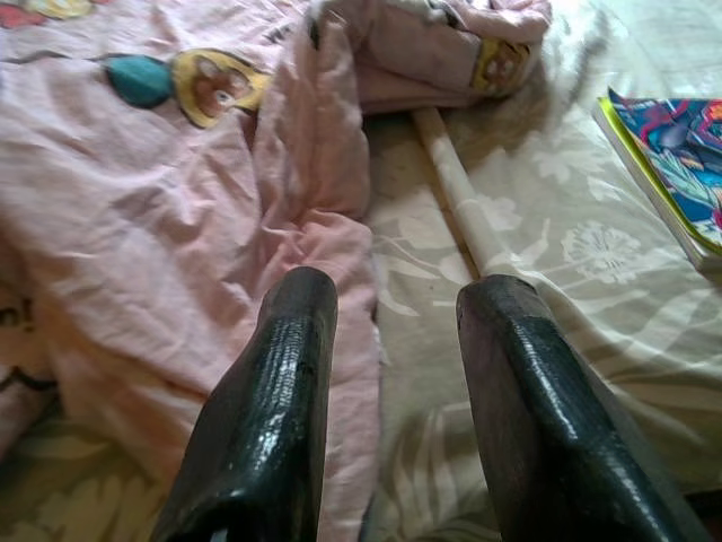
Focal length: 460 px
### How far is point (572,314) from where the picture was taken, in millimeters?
283 mm

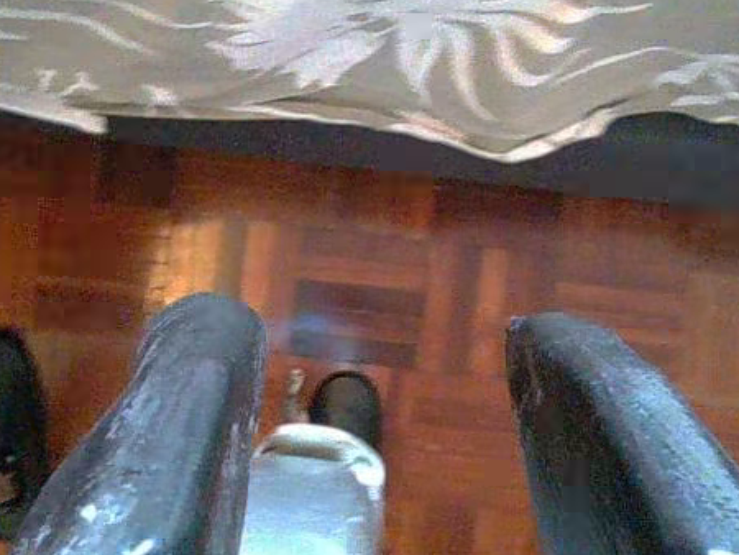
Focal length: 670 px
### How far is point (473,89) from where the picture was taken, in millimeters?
363 mm

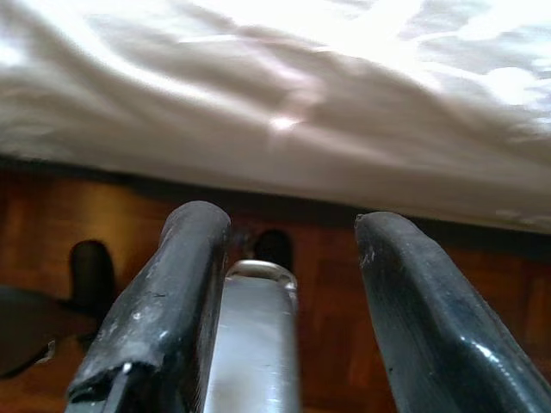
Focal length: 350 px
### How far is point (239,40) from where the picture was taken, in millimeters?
196 mm

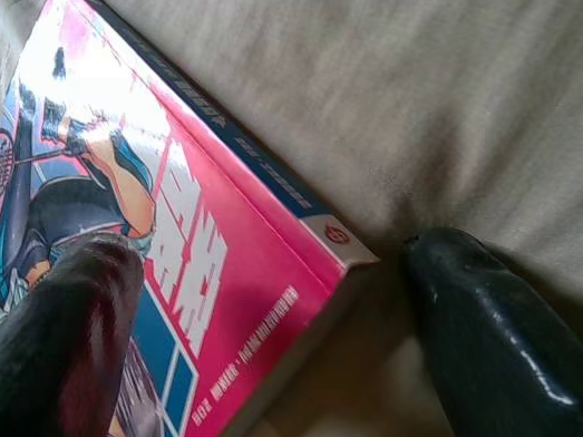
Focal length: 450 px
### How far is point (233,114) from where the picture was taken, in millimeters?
132 mm

